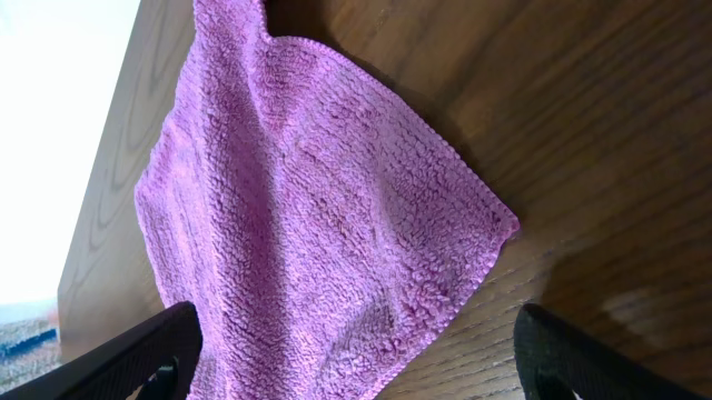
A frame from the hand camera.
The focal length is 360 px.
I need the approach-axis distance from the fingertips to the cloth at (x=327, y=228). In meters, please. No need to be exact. I'd say 0.07 m.
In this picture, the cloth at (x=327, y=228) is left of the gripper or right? left
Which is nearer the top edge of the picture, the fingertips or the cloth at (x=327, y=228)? The cloth at (x=327, y=228) is nearer the top of the picture than the fingertips.
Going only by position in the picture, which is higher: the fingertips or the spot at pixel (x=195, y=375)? In the picture, the fingertips appear higher than the spot at pixel (x=195, y=375).
